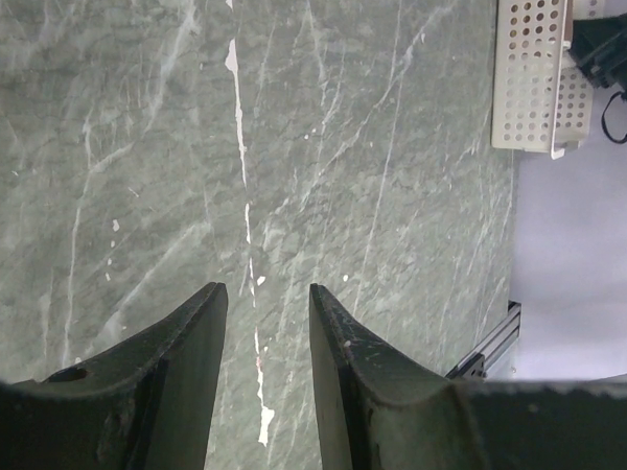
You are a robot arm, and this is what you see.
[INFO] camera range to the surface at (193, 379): 10.2cm
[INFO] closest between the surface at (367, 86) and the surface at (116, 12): the surface at (116, 12)
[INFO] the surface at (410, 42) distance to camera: 46.7cm
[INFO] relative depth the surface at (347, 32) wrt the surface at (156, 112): 12.2cm
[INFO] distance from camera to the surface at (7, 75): 20.6cm
